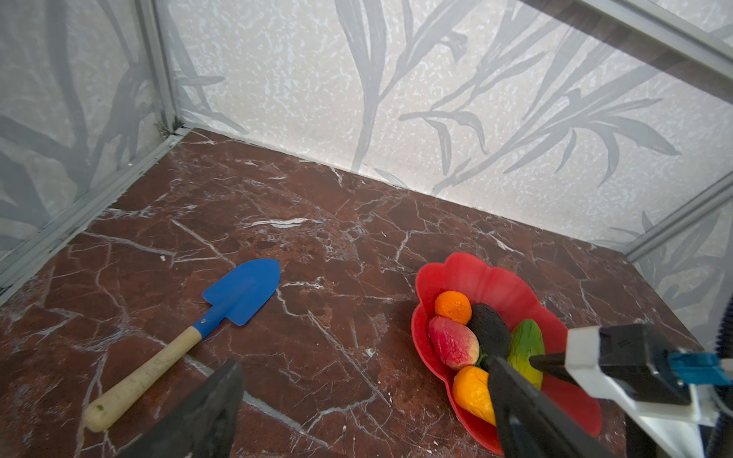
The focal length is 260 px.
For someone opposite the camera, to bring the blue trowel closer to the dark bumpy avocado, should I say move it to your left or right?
Left

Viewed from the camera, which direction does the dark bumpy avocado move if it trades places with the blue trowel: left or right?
Left

